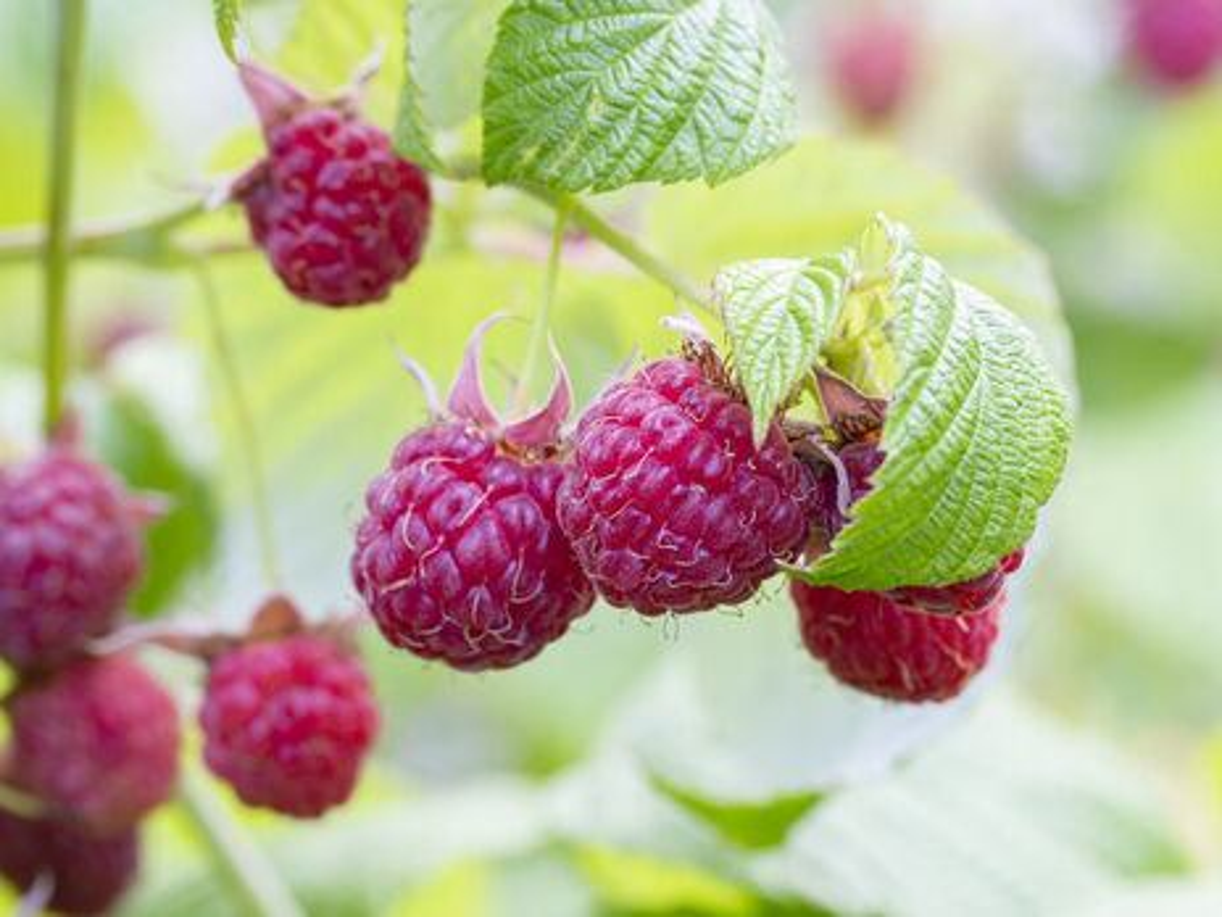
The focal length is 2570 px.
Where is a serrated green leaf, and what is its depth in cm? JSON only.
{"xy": [952, 441], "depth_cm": 18.7}
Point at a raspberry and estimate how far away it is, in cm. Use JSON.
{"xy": [680, 494], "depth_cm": 19.5}
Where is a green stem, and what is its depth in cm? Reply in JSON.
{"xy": [240, 422], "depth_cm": 28.4}
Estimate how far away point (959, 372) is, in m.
0.187
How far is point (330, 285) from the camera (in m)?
0.220
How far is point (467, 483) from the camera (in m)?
0.207
